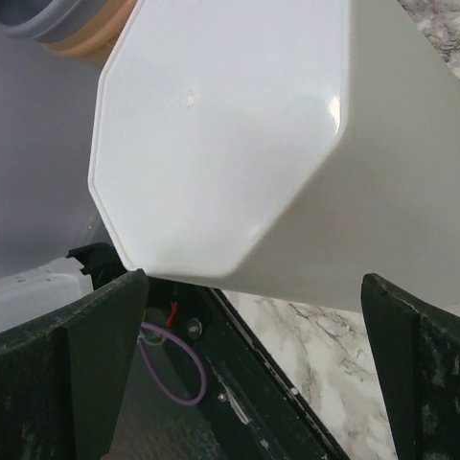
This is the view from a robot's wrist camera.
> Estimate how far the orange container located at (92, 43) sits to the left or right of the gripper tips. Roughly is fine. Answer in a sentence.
Centering the tool tip on the orange container calls for a sideways translation of 6 inches to the left.
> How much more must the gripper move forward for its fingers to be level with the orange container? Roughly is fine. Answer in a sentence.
The gripper's remaining advance to be level with the orange container is 11 inches.
